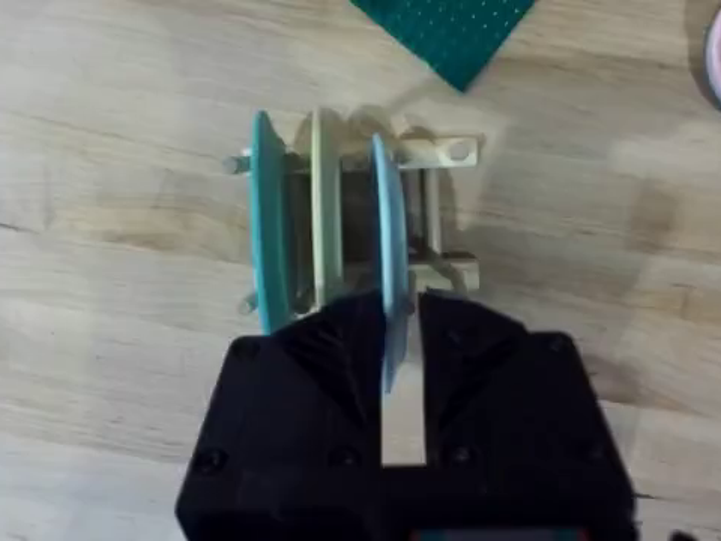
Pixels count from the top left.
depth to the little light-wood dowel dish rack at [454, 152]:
0.285 m
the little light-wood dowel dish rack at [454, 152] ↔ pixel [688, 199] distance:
0.133 m
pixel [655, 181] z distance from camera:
0.290 m
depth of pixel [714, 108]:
0.279 m
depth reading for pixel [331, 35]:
0.296 m
